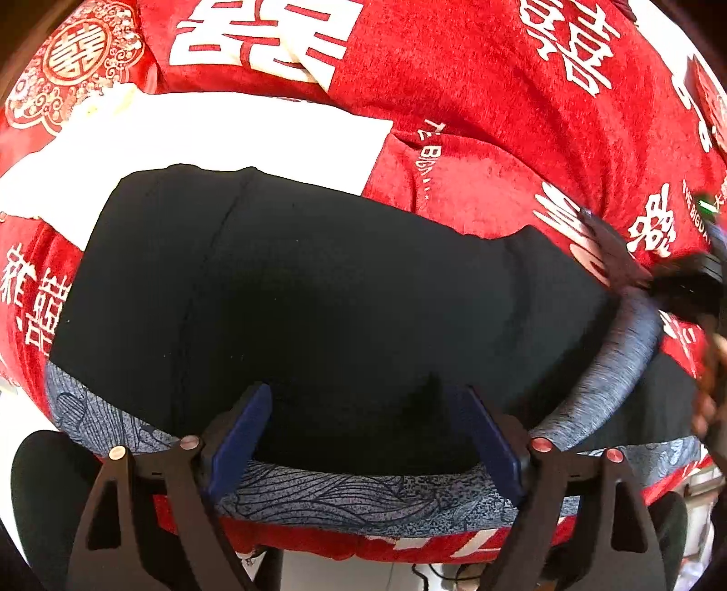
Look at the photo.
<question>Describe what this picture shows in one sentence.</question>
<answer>A black piece of fabric with a grey patterned border lies on a red cloth with white characters, with dark gripper parts at the bottom and another gripper reaching in from the right.</answer>
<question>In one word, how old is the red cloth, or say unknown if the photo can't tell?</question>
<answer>Unknown</answer>
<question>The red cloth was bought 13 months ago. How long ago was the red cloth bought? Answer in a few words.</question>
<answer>13 months ago</answer>
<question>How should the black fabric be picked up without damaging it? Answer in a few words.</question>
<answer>Grip an edge and lift gently.</answer>
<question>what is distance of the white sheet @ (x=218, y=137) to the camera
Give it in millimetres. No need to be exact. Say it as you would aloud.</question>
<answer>two hundred twenty-two millimetres</answer>
